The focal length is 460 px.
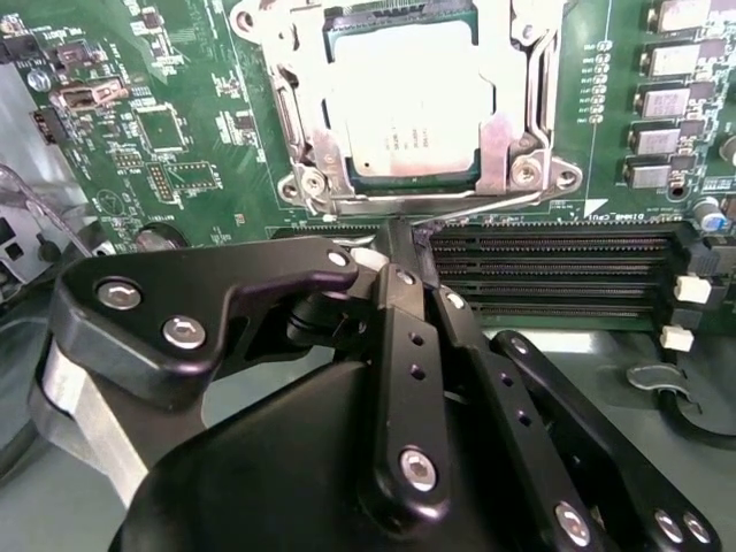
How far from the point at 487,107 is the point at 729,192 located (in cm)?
7.7

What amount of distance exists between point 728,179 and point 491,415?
0.11m

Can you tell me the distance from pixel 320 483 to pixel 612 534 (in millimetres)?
56

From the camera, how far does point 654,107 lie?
0.12m

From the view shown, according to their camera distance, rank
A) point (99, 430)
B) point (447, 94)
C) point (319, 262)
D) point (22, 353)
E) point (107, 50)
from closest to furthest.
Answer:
point (99, 430) → point (319, 262) → point (447, 94) → point (107, 50) → point (22, 353)

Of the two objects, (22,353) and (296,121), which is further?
(22,353)

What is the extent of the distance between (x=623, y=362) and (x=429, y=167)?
0.337 ft

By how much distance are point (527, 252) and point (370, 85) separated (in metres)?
0.08

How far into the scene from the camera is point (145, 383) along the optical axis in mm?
67

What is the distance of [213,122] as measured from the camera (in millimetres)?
159

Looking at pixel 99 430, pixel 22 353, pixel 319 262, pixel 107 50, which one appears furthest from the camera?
pixel 22 353

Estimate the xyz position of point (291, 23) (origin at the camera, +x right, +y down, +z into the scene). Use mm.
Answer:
(-21, -71, 129)

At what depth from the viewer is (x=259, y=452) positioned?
2.45 inches

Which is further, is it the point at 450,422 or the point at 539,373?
the point at 539,373

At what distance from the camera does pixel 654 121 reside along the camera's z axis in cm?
12.6

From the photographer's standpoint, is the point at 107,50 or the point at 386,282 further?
the point at 107,50

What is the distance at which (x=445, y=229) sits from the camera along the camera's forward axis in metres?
0.16

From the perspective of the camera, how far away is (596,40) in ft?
0.39

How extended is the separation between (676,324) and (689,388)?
24 millimetres

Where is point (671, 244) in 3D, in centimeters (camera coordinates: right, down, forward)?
(9.6, -0.9, 14.2)

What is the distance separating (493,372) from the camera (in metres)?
0.09

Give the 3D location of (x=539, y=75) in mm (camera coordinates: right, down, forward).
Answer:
(47, -54, 123)

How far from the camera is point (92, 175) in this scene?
7.32 inches
